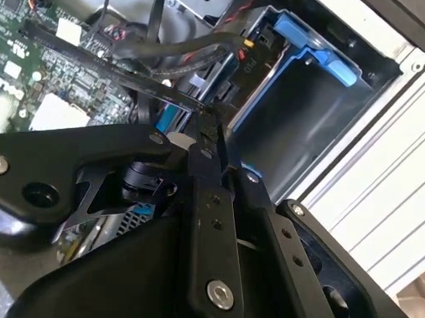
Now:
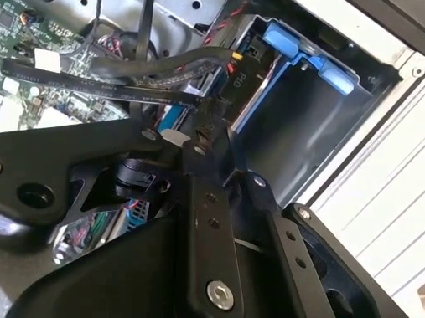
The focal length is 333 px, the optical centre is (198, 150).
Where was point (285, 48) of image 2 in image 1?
[294, 39]
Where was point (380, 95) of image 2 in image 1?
[379, 89]
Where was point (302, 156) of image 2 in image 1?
[302, 146]
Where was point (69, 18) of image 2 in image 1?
[76, 6]
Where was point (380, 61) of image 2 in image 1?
[383, 55]
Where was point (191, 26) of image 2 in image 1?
[201, 17]
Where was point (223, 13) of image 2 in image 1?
[232, 7]
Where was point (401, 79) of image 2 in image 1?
[401, 73]
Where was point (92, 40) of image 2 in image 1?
[98, 29]
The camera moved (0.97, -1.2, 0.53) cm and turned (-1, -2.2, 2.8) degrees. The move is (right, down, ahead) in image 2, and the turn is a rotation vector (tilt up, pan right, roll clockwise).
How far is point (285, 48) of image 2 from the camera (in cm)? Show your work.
Same point in image 1: (294, 39)
Lens distortion: small
Without the rotation = (294, 39) rotated by (1, 2.2, -2.8) degrees = (303, 26)
Disparity in y = 26 - 48 = -22 px
Pixels from centre = 26 - 150 = -124 px
Depth = (focal length × move down - pixels from centre × move ahead) / disparity = (333 × (-1.2) - (-124) × 0.53) / (-22) = (-399.6 - (-65.72)) / (-22) = -333.88 / (-22) = 15.2 cm
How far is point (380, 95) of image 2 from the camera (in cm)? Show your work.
Same point in image 1: (379, 89)
Lens distortion: small
Without the rotation = (379, 89) rotated by (1, 2.2, -2.8) degrees = (393, 72)
Disparity in y = 72 - 95 = -23 px
Pixels from centre = 72 - 150 = -78 px
Depth = (focal length × move down - pixels from centre × move ahead) / disparity = (333 × (-1.2) - (-78) × 0.53) / (-23) = (-399.6 - (-41.34)) / (-23) = -358.26 / (-23) = 15.6 cm
